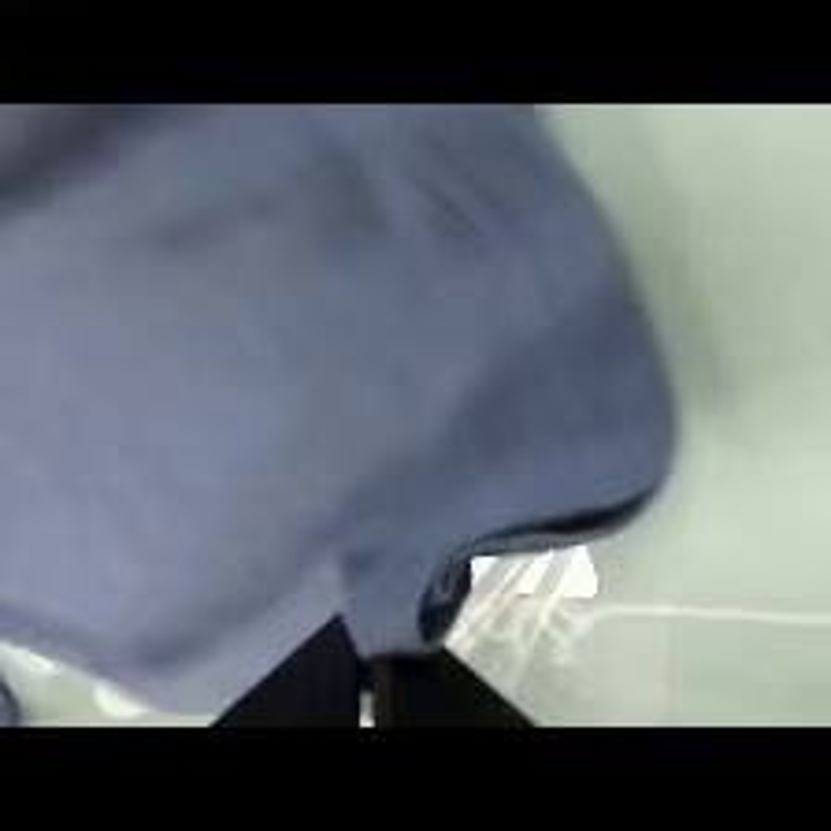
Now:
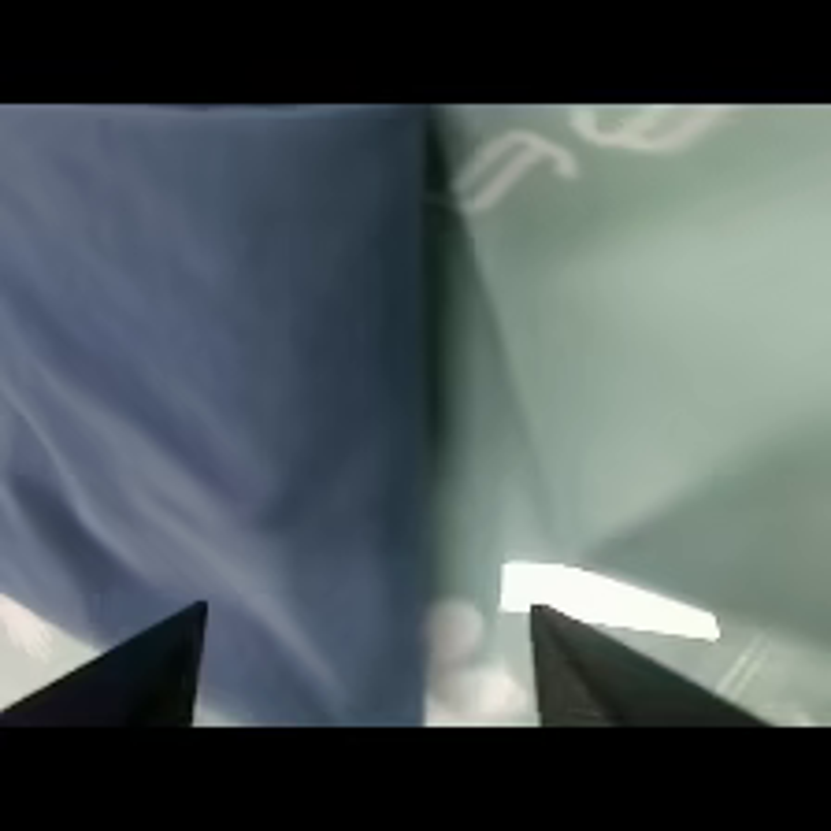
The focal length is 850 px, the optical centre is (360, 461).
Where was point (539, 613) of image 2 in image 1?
moved
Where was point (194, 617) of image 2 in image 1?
on the gripper
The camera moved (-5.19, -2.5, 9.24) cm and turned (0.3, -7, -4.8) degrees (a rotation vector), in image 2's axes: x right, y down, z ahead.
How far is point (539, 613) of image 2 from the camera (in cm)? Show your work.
In image 1: it moved, so can't triangulate
Depth by eye ~ 18.8 cm
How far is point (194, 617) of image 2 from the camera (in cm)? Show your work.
In image 1: it moves with the camera, so can't triangulate
Depth by eye ~ 18.5 cm
